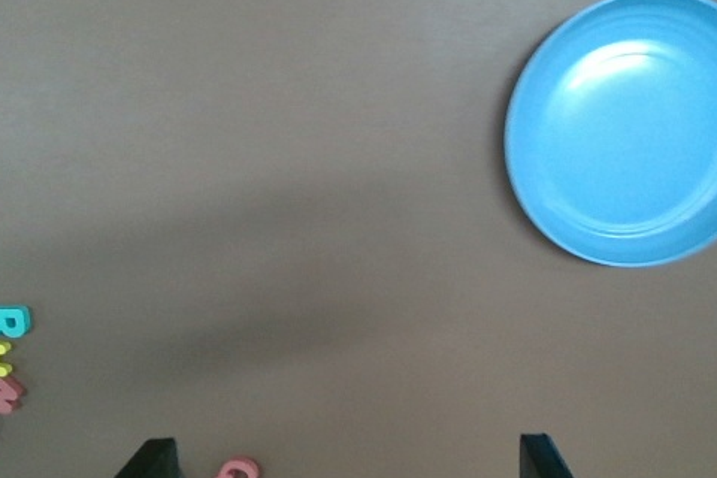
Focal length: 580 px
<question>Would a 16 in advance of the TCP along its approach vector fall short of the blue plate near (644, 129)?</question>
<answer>no</answer>
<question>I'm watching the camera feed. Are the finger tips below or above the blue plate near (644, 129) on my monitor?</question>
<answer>below</answer>
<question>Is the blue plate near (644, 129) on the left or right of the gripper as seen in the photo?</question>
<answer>right</answer>
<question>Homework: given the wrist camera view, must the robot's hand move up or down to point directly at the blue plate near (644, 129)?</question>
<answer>up</answer>
